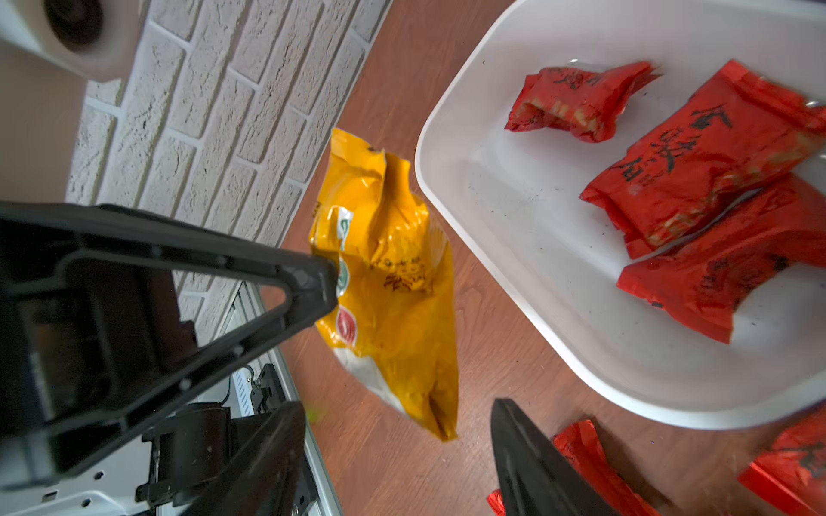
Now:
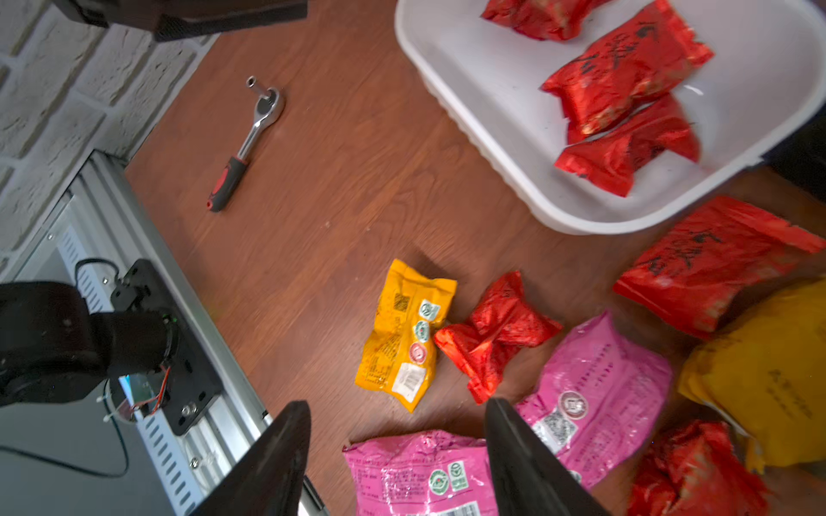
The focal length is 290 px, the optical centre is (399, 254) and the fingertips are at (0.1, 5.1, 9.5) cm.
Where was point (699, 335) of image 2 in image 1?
out of view
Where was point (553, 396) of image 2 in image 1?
out of view
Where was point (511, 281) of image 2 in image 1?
[580, 435]
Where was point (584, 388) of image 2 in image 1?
out of view
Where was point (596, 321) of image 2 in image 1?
out of view
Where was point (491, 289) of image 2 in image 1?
[557, 442]
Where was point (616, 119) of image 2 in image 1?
[697, 223]
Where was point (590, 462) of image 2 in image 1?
out of view
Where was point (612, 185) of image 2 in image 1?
[701, 326]
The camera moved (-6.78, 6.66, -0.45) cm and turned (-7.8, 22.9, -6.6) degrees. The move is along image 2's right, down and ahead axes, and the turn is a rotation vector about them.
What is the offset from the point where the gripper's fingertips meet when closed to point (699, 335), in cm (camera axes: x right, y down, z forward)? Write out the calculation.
Same point in image 1: out of view, so can't triangulate
Depth ≈ 17.3 cm
Right of the camera ≈ 18.0 cm
Down from the camera ≈ 4.6 cm
Offset = (right, down, depth) − fingertips = (18.0, 4.6, 17.3) − (0.1, 5.1, 9.5) = (17.9, -0.5, 7.8) cm
Between the fingers? no
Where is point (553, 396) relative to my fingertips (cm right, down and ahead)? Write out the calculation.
Same point in image 1: out of view, so can't triangulate
Depth ≈ 19.0 cm
Right of the camera ≈ 10.1 cm
Down from the camera ≈ 8.7 cm
Offset = (right, down, depth) − fingertips = (10.1, 8.7, 19.0) − (0.1, 5.1, 9.5) = (10.0, 3.6, 9.5) cm
Between the fingers? no
